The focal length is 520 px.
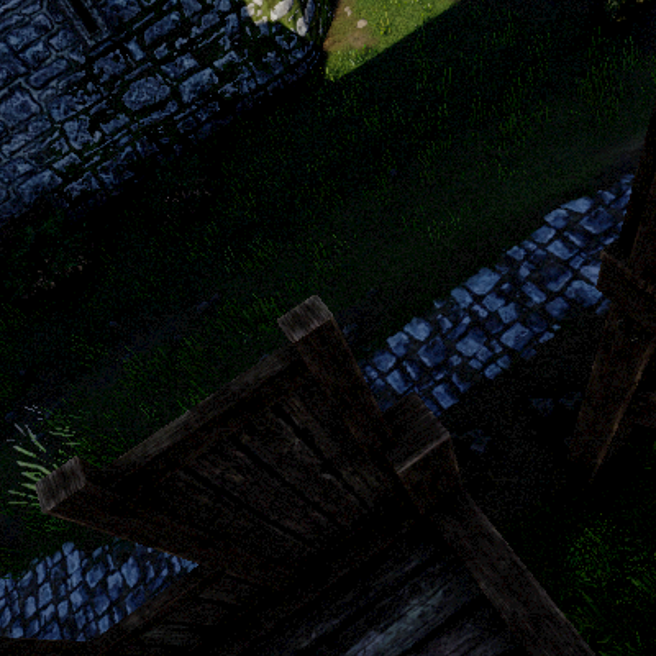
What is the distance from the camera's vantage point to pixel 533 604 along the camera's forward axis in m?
2.94

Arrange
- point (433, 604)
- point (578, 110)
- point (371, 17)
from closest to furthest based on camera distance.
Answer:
1. point (433, 604)
2. point (578, 110)
3. point (371, 17)

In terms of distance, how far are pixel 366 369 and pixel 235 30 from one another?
37.4 ft

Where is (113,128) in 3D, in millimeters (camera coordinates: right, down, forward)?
(-5566, -5117, 14690)

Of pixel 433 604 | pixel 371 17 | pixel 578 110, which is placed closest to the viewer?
pixel 433 604

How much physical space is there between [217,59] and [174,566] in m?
12.9

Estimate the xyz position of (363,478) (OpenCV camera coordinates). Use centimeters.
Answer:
(20, 86, 287)

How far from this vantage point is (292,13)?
15.2 meters

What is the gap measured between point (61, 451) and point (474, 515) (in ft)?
26.8

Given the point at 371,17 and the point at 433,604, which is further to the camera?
the point at 371,17

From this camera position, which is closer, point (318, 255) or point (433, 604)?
point (433, 604)

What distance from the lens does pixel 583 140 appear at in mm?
10034

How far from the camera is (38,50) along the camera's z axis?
42.3 feet

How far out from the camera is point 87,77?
13.7 meters

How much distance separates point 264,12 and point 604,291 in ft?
47.6

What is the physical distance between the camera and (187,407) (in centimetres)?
912

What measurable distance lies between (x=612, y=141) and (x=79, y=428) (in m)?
11.2

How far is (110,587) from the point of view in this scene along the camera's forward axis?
7.81m

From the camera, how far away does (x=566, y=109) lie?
11.6 m

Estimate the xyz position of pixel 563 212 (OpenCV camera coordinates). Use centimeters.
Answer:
(330, -157, 736)

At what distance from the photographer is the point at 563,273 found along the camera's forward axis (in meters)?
6.85

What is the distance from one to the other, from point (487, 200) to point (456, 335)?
3.49m
